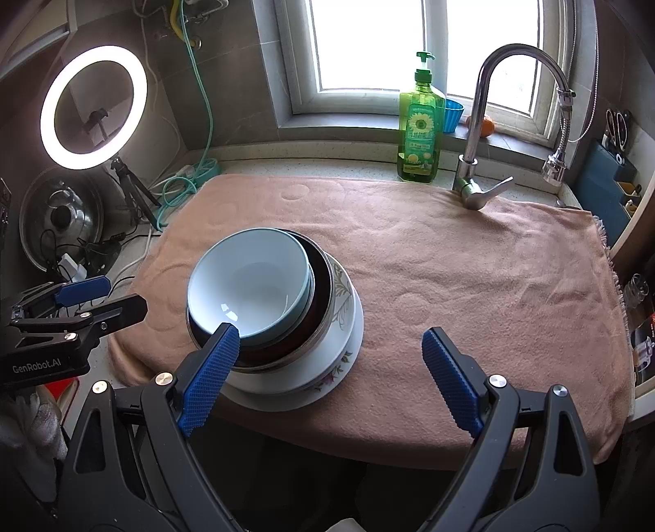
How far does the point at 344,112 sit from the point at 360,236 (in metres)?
0.428

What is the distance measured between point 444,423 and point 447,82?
68.7cm

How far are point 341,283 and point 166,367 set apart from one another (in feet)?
0.852

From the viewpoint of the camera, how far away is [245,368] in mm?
168

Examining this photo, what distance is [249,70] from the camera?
446 mm

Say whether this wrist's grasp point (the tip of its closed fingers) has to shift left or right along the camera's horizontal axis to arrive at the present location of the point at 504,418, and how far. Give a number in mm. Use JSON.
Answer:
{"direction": "right", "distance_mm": 52}

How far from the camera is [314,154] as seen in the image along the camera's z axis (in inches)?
23.40

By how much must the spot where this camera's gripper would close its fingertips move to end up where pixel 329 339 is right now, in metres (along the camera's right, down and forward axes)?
(0.001, 0.041, 0.103)

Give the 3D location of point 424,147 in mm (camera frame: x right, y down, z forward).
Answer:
(186, -214, 429)

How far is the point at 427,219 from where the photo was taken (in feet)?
1.230

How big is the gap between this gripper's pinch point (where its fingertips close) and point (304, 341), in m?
0.055

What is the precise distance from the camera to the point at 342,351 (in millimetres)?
214

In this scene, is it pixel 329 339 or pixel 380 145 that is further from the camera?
pixel 380 145

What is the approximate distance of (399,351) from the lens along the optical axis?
0.842 feet

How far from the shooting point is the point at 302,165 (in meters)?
0.584

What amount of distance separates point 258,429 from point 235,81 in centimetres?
69.1

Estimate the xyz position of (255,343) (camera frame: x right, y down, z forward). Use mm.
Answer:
(-50, 59, 163)

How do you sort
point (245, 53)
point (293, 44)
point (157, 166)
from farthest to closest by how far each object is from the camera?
point (157, 166), point (293, 44), point (245, 53)

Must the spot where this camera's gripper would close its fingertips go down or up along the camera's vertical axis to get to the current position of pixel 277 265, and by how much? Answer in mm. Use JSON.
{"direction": "up", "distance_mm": 30}

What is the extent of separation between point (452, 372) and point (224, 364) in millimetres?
91

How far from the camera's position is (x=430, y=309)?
0.284 meters

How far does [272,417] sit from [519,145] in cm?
73.8

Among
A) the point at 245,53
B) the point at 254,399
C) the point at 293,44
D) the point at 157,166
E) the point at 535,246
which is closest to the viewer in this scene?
the point at 254,399

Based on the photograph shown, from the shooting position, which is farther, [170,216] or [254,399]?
[170,216]

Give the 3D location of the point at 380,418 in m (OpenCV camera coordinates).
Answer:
(0.053, 0.162, 0.214)

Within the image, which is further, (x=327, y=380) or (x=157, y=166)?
(x=157, y=166)

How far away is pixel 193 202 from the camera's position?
0.472m
